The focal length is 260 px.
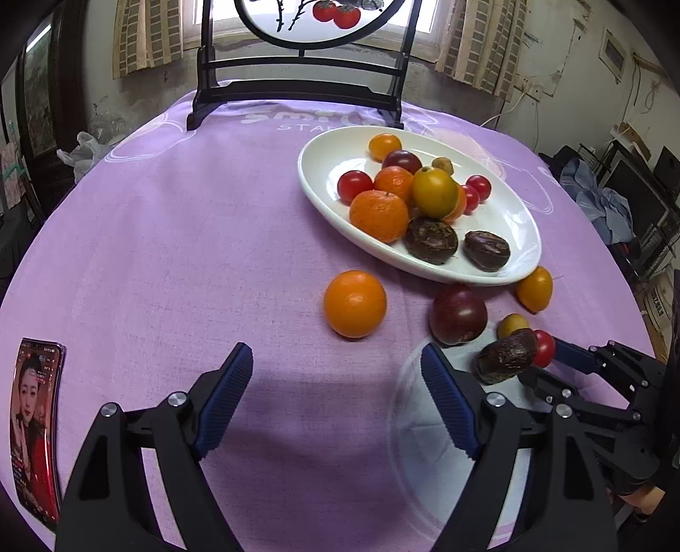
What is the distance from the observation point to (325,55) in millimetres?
725

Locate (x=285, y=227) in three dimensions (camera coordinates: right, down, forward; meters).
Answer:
(-0.040, -0.042, 0.204)

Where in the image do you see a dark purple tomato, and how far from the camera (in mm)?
(458, 313), 143 mm

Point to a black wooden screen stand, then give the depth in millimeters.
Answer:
(298,89), 364 millimeters

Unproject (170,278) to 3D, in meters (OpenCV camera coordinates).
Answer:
(-0.119, -0.001, 0.161)

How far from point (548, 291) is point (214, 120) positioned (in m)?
0.509

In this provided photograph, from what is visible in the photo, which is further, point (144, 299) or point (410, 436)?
point (144, 299)

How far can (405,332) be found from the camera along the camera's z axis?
0.540 feet

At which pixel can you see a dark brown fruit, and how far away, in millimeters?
(506, 356), 126 millimeters

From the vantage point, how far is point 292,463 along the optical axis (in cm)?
10.9

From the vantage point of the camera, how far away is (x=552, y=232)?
0.277 m

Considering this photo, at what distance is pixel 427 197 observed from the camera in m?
0.178

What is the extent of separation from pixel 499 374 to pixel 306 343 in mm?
121

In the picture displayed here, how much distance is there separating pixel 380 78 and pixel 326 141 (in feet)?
2.872

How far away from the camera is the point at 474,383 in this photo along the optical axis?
0.270ft

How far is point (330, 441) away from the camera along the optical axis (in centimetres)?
11.9

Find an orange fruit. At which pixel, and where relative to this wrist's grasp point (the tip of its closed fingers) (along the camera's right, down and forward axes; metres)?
(355, 304), offset (0.011, -0.022, 0.008)

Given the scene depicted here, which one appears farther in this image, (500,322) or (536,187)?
(536,187)

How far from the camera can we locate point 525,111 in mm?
794

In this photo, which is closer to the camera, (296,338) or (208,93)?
(296,338)

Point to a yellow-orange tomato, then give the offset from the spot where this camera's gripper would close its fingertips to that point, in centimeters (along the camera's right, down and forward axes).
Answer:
[534, 289], offset (16.8, -2.7, 4.4)

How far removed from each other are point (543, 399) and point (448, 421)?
0.112 m

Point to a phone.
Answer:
(36,425)
